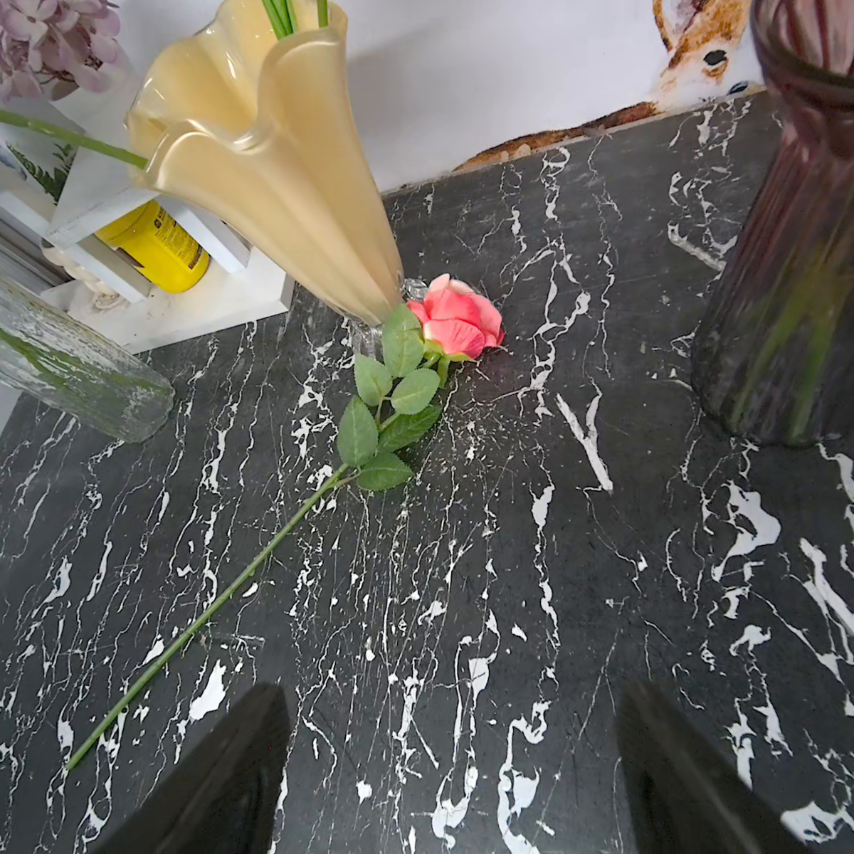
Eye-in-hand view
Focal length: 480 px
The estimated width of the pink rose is 63mm.
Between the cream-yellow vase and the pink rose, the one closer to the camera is the cream-yellow vase.
